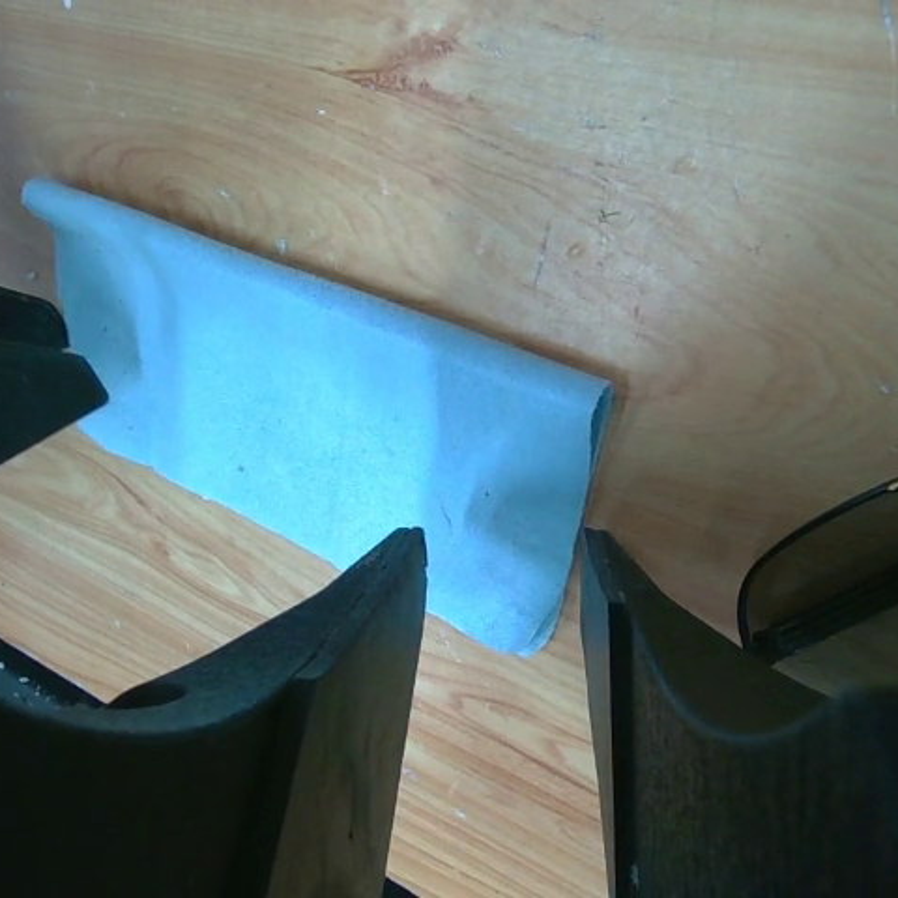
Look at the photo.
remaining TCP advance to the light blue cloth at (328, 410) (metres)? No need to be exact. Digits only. 0.03
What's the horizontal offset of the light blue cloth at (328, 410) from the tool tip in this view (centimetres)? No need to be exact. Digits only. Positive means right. -4
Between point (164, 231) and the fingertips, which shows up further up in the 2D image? point (164, 231)
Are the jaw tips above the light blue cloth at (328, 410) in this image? no
